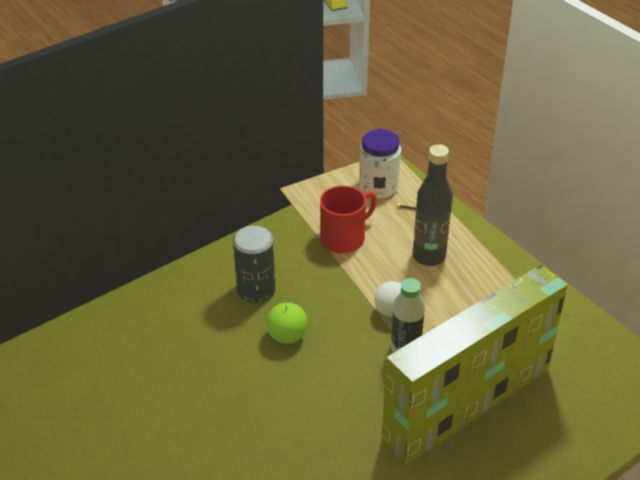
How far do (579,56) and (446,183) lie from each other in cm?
43.6

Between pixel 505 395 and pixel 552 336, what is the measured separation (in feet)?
0.38

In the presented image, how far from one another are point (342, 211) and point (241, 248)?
10.58 inches

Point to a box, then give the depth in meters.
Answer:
[470, 363], 1.424 meters

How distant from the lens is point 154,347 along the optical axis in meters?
1.65

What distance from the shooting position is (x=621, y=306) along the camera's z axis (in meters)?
2.10

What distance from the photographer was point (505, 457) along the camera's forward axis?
1.49m

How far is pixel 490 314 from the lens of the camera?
143.5 cm

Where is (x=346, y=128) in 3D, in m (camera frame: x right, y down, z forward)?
(0.087, -0.365, 3.341)

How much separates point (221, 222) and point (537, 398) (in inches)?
35.18

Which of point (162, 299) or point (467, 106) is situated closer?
point (162, 299)

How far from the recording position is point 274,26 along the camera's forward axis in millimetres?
1993

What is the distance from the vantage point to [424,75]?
11.703 ft

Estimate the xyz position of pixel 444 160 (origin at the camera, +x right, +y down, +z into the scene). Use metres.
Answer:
(0.201, -0.128, 1.644)

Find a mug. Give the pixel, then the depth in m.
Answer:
(344, 227), 1.762 m

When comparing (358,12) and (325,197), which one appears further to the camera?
(358,12)

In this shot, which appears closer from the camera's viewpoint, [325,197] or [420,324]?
[420,324]

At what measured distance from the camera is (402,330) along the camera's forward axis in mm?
1586

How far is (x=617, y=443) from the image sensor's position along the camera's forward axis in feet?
4.94
